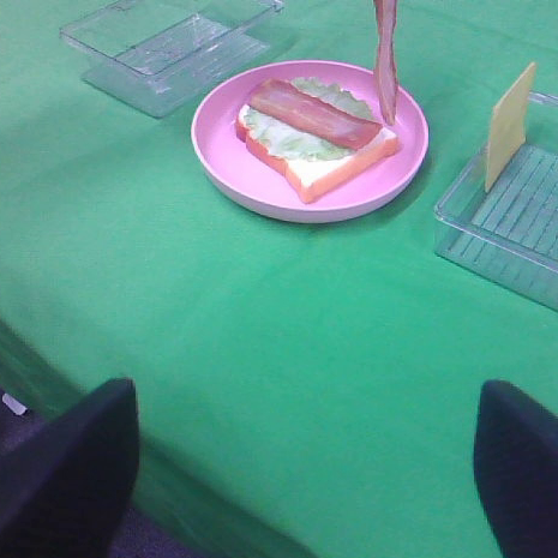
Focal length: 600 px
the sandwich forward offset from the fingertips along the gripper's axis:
42 cm
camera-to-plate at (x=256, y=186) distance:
50 cm
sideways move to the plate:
left 4 cm
